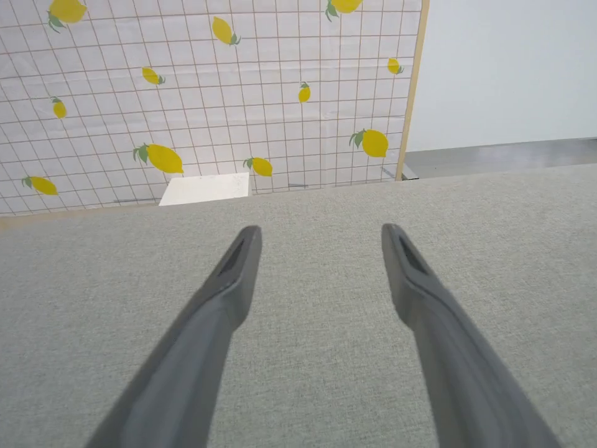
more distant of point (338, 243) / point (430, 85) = point (430, 85)
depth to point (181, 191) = 32.3 inches
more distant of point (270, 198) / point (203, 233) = point (270, 198)
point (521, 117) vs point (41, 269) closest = point (41, 269)
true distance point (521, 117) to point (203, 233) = 50.0 inches
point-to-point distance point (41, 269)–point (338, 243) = 11.3 inches
